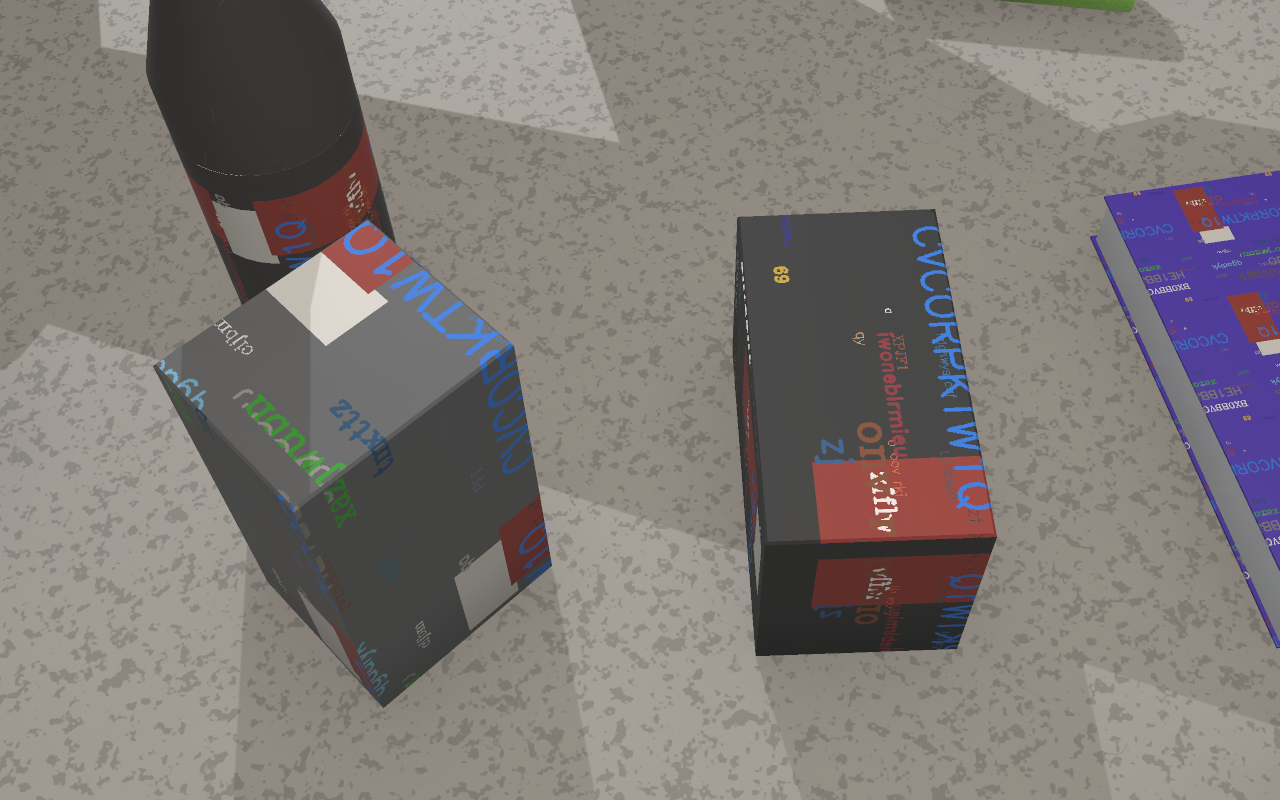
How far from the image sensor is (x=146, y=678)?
1.552ft

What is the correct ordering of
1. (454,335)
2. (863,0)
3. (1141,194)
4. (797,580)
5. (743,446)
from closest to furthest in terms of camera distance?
(454,335) < (797,580) < (743,446) < (1141,194) < (863,0)

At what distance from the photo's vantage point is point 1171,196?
0.546 meters

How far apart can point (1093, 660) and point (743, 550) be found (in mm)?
120

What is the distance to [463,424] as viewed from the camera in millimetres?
393

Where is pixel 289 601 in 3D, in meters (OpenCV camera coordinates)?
(-0.117, 0.067, 0.478)

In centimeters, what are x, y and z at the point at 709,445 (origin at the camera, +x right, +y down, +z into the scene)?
(2.5, 1.6, 51.8)

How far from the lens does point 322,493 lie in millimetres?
364

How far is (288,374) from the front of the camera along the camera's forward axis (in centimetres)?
38.3

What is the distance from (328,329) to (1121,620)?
0.274 meters

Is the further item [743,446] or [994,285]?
[994,285]

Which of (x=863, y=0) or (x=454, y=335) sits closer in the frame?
(x=454, y=335)

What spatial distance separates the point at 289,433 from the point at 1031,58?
0.397m

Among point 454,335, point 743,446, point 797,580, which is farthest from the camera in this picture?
point 743,446

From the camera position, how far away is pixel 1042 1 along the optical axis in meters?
0.635

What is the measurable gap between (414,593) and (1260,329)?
0.310 m

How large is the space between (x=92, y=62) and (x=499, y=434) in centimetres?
35.0

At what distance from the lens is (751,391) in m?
0.440

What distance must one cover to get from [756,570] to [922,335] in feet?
0.295

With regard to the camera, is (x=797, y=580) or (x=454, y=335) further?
(x=797, y=580)

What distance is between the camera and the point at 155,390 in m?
0.539

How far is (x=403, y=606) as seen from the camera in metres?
0.432

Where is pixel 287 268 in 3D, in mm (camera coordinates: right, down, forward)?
(-118, -44, 479)
